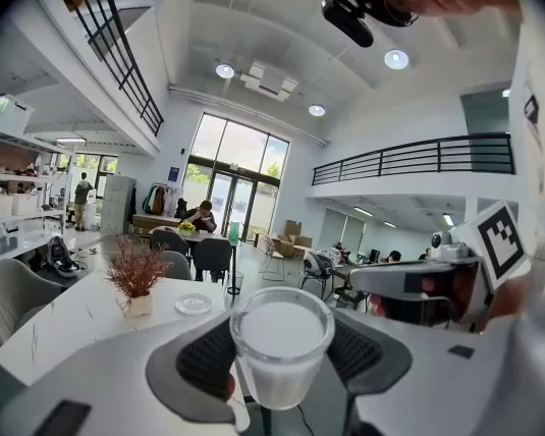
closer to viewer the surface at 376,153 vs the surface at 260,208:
The surface at 376,153.
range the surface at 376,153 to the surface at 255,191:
4.1 m.
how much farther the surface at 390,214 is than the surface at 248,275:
2.7 m.
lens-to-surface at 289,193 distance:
5.9 m.
